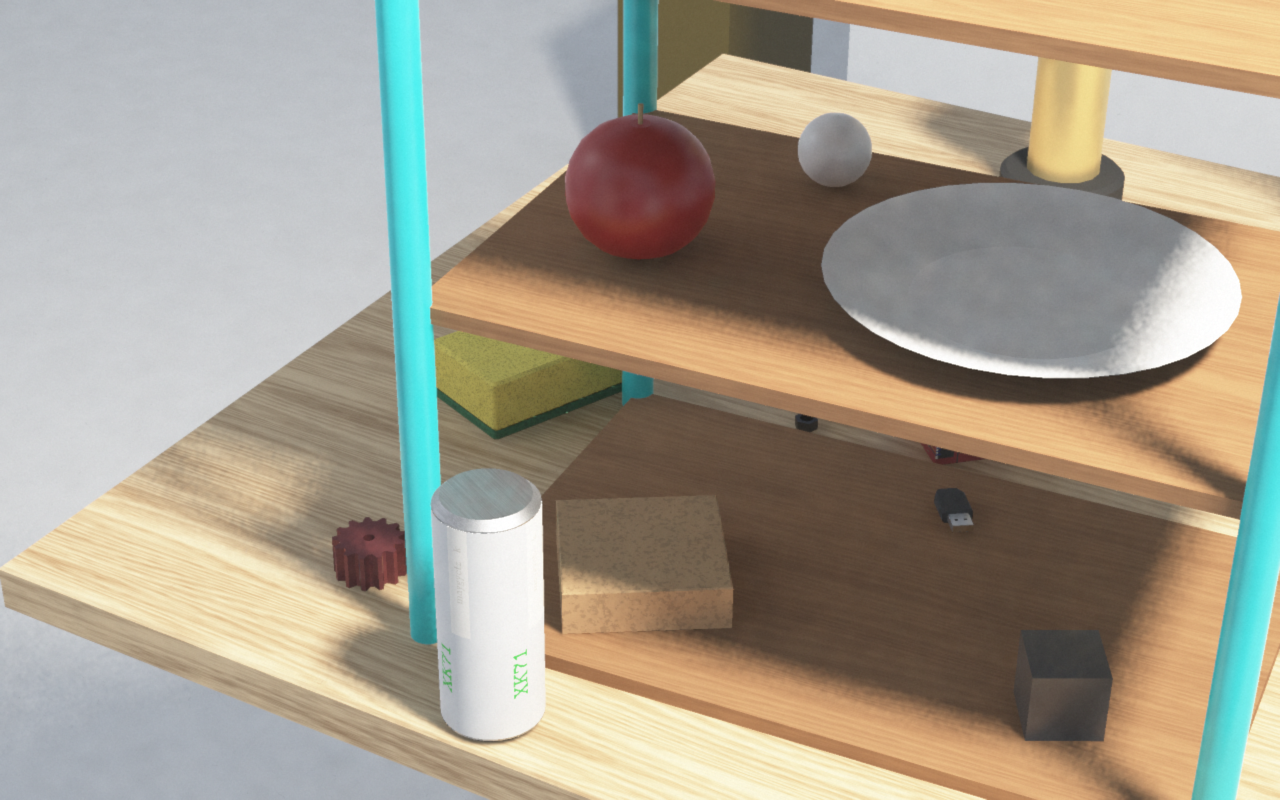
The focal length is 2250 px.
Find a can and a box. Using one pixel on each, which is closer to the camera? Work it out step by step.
Can: at (489, 603), depth ≈ 107.6 cm
Box: at (642, 565), depth ≈ 119.5 cm
Depths: 107.6 < 119.5
Closer: can
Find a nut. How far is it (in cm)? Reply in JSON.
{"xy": [806, 423], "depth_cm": 137.5}
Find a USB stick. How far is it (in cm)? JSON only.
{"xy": [954, 509], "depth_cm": 127.6}
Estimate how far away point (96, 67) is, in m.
4.13
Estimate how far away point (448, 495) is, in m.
1.07
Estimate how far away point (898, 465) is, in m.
1.33
